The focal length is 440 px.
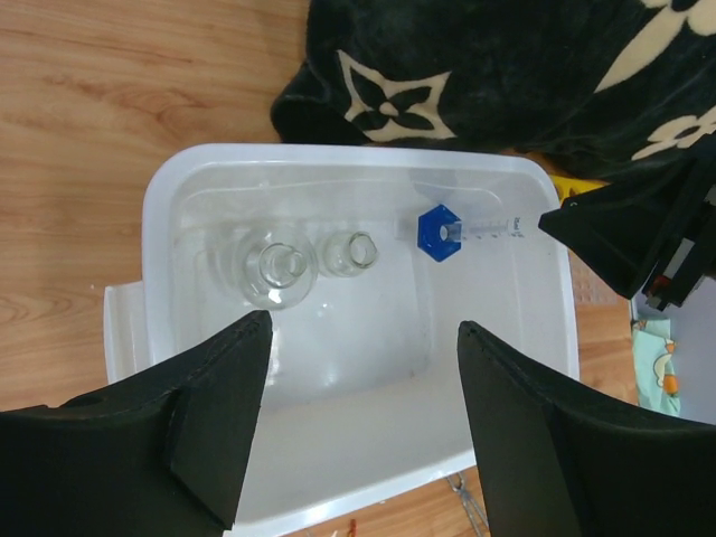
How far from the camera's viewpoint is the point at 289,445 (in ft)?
1.17

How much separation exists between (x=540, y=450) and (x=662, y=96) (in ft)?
1.48

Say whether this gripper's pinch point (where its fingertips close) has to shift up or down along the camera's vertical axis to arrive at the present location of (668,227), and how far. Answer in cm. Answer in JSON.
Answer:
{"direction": "up", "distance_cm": 4.2}

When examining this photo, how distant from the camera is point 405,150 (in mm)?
311

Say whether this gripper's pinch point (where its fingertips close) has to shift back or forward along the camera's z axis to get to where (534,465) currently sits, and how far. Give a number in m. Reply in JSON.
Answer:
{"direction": "back", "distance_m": 0.068}

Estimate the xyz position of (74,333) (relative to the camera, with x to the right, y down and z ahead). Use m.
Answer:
(-0.243, 0.051, 0.362)

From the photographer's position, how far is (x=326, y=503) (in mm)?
265

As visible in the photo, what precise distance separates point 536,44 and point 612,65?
0.07 meters

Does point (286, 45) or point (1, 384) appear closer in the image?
point (1, 384)

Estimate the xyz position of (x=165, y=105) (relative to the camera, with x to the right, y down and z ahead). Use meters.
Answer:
(-0.187, -0.156, 0.406)

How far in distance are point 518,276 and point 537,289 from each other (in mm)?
24

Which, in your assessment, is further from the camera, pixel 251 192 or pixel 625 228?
pixel 251 192

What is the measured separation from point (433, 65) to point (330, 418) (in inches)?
13.20

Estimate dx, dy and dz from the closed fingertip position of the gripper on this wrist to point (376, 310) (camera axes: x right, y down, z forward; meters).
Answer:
(0.014, 0.024, 0.344)

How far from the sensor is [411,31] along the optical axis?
0.37 metres

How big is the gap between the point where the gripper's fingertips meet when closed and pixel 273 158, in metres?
0.16

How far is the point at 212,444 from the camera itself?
9.6cm

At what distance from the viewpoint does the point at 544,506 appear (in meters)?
0.08

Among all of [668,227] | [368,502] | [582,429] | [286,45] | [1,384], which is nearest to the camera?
[582,429]

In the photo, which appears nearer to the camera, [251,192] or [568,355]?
[251,192]

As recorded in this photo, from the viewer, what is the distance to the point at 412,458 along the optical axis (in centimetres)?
31.3

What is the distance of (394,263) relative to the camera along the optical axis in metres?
0.51

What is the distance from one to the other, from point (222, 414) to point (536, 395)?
0.07 m

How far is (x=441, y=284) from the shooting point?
1.696 ft

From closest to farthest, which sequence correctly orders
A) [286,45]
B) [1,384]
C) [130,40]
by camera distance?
[1,384], [130,40], [286,45]

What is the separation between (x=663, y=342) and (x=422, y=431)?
1.908 ft

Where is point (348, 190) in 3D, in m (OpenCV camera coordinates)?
(-0.013, -0.066, 0.355)
